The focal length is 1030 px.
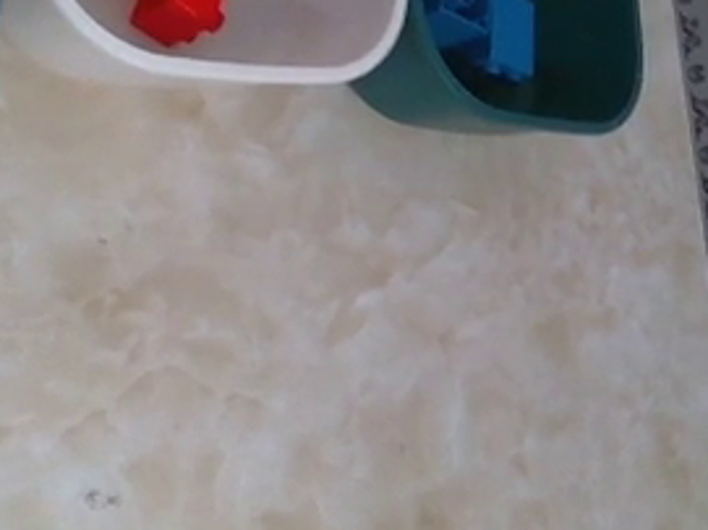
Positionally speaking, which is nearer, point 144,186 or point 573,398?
point 144,186

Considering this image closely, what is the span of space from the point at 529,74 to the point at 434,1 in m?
0.076

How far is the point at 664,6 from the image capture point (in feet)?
2.174

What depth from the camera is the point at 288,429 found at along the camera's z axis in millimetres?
424

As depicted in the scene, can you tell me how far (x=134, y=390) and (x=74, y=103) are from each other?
0.355 feet

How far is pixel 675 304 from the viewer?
63.2 cm

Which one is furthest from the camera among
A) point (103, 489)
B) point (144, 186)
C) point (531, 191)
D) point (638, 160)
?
point (638, 160)

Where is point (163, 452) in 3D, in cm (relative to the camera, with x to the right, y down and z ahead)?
(-7.1, 7.0, 38.4)

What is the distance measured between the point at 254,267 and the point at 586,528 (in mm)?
247

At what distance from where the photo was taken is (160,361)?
387 mm

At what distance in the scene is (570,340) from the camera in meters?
0.558

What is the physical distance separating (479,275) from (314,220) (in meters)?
0.107

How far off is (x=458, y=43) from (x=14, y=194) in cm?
23.1

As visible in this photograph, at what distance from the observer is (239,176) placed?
42.0 cm

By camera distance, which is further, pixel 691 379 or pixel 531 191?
pixel 691 379

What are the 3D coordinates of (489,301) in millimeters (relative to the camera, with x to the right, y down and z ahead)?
(67, 18, 516)

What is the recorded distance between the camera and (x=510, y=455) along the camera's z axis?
20.26 inches

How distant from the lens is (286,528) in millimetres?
418

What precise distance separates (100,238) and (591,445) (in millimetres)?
307

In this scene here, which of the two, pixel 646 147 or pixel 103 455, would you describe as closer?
pixel 103 455

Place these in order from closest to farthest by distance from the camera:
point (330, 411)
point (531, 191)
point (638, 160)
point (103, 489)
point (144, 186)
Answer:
point (103, 489), point (144, 186), point (330, 411), point (531, 191), point (638, 160)

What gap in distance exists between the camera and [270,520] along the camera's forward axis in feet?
1.356

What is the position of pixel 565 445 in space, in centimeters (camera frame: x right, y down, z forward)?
(10.9, 9.3, 54.5)
